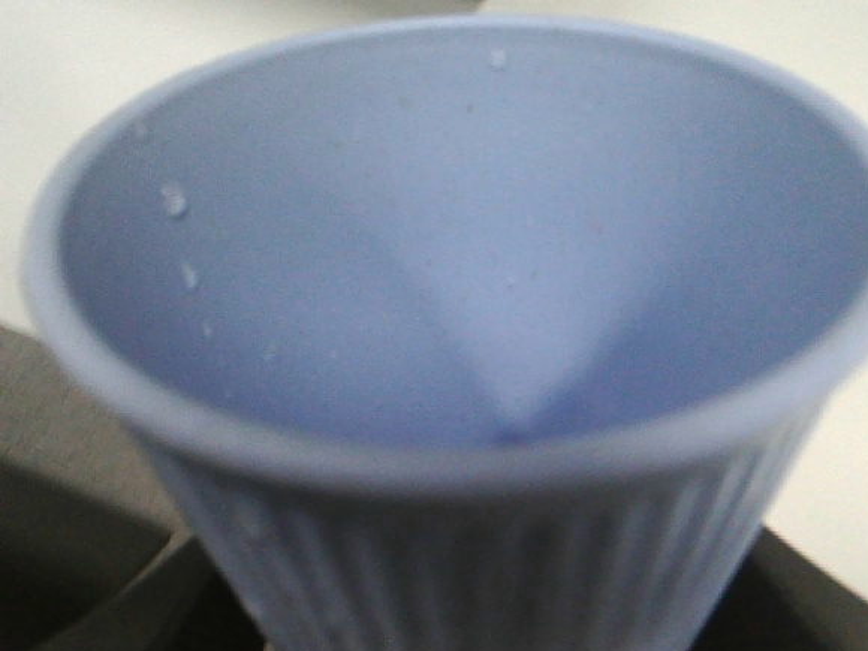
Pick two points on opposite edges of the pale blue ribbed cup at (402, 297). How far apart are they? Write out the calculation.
True size: about 7.9 cm
Edge pixels: (112, 117), (760, 520)
Size in pixels = sqrt((760 - 112)^2 + (520 - 117)^2) = 763 px
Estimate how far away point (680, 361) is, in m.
0.105
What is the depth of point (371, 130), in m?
0.102
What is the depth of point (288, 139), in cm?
9.6
